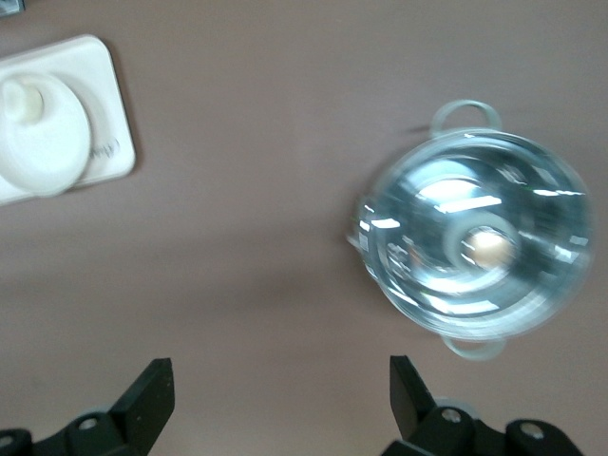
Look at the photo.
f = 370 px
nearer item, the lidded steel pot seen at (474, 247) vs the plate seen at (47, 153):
lidded steel pot
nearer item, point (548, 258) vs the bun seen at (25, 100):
point (548, 258)
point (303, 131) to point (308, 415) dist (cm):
47.6
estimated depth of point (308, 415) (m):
0.632
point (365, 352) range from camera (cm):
59.9
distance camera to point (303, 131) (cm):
55.6
